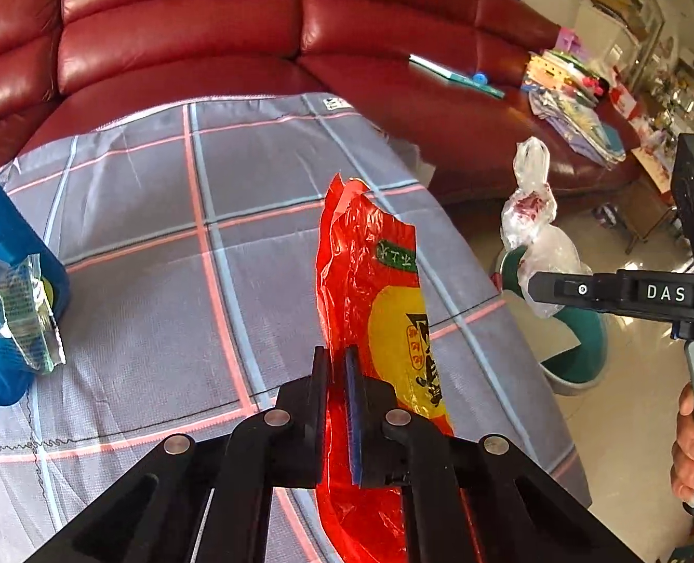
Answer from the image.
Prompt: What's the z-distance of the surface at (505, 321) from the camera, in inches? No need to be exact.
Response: 10 in.

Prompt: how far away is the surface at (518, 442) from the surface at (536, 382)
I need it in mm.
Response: 59 mm.

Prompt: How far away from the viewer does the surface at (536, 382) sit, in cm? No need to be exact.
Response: 23 cm.

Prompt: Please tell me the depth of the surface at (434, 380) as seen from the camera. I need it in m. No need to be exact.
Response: 0.16 m.

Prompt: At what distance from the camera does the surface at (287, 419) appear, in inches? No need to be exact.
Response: 3 in.

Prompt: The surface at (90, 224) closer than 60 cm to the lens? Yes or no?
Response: Yes.

